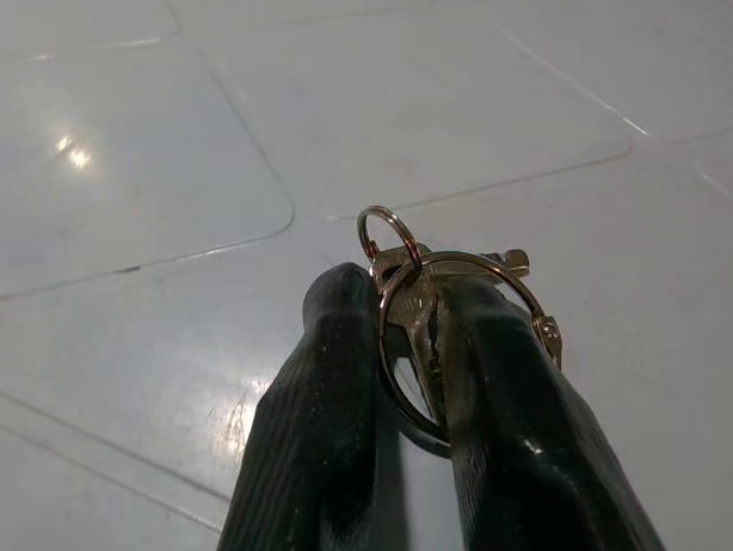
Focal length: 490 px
Checking: how far is the keys near column 418, row 301 from my camera right now, in inches? Leave out the unit. Answer: 4.3
Roughly how far is the keys near column 418, row 301 from point column 337, row 49 in the actual scene, in inches? Leave out the unit. Answer: 5.1
What distance is point column 106, row 439 from the camera at, in inches? Leave out the unit. Answer: 3.7
